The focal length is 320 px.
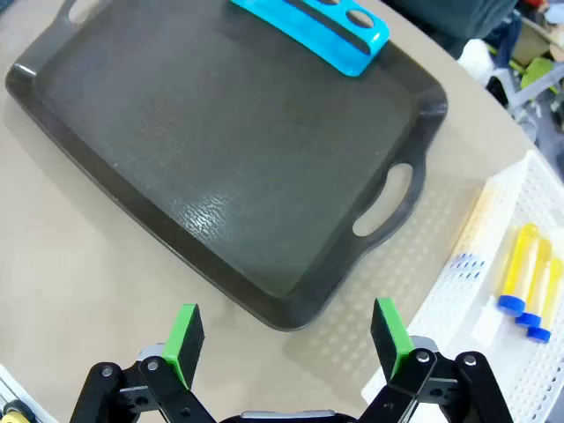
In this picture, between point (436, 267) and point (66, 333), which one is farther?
point (436, 267)

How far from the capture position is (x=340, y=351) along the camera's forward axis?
26.0 centimetres

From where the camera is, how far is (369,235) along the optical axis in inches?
9.83

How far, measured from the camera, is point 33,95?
0.240 m

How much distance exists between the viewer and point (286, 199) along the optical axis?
10.54 inches

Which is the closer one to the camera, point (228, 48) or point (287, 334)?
point (287, 334)

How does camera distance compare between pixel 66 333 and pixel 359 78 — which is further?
pixel 359 78

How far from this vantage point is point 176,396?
0.078 meters

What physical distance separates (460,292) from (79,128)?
36.5 cm

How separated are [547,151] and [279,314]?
83.41 inches

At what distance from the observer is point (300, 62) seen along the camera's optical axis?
289mm

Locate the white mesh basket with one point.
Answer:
[458, 295]

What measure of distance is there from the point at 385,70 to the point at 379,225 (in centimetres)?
16.6

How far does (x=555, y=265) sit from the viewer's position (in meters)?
0.290

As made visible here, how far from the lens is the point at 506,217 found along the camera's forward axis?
228mm

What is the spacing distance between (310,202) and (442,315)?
14.8 cm

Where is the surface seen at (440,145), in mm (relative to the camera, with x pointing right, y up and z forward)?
(168, 76, 308)

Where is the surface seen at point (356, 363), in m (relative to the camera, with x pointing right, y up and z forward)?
(0.066, -0.131, 0.261)
